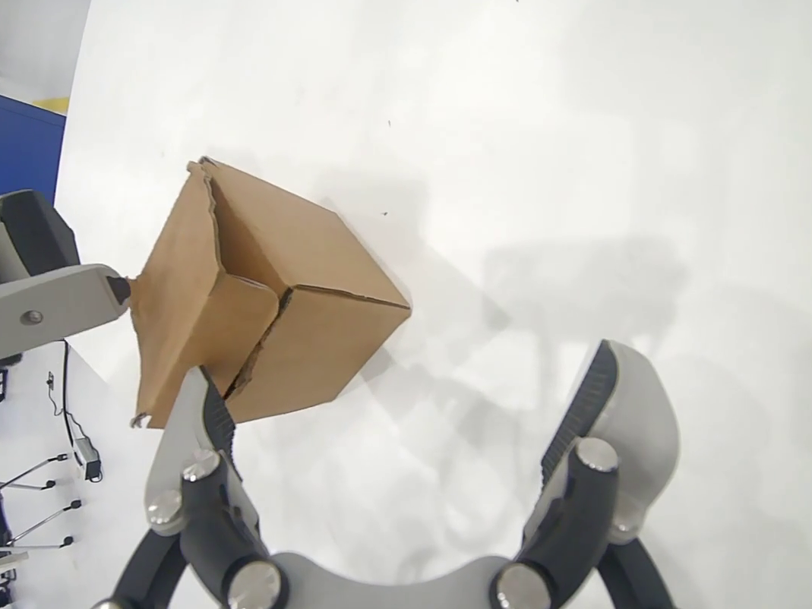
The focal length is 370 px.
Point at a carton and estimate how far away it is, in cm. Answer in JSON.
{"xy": [256, 285], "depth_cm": 11.5}
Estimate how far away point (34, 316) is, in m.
0.114
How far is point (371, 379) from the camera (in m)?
0.197
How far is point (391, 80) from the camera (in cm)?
18.8
